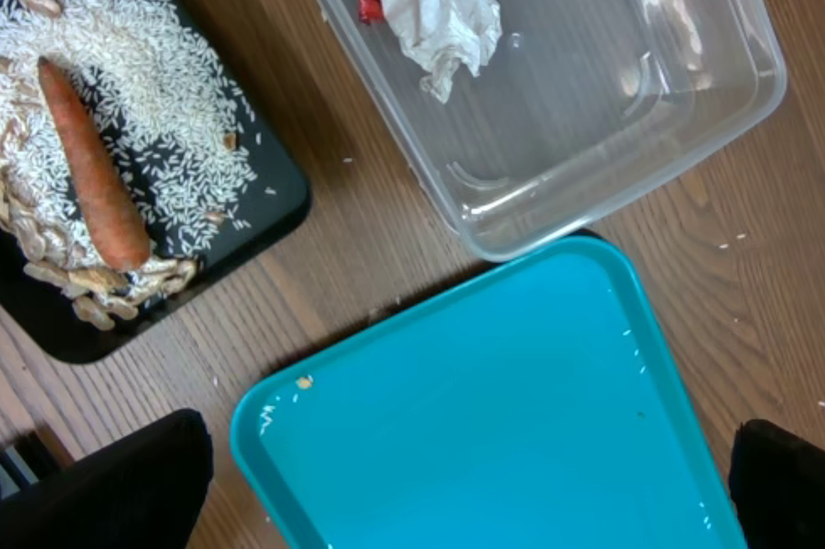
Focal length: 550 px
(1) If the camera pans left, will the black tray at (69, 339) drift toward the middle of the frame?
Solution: yes
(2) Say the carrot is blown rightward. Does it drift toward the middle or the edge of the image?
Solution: the middle
